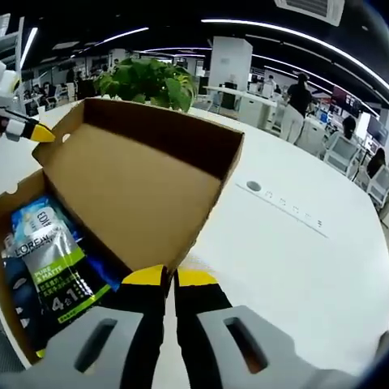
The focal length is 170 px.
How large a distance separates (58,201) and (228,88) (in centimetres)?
518.3

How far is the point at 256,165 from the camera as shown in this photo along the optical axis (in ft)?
1.687

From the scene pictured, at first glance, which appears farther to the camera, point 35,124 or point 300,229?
point 300,229

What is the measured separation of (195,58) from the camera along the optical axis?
462.2 cm

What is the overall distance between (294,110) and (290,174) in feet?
7.159

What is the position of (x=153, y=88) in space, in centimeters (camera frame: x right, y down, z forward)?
(-12.0, -34.0, 46.1)

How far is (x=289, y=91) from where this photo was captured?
1915 mm

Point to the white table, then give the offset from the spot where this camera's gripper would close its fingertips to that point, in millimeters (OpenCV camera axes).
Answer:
(298, 259), offset (214, 71, 141)

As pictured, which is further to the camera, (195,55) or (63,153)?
(195,55)

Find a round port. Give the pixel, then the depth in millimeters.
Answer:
(254, 186), 426 millimeters

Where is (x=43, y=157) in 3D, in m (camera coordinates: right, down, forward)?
(-0.270, -0.068, 0.216)

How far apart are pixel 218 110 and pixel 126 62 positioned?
3.987 metres

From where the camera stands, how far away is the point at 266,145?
67.0 cm

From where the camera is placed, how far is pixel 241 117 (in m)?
2.795

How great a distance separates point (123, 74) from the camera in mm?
394

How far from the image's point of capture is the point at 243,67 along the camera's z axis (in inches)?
161.47

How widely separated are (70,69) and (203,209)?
21.622ft

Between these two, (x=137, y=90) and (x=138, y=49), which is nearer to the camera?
(x=137, y=90)

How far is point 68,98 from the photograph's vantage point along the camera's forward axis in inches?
133.32
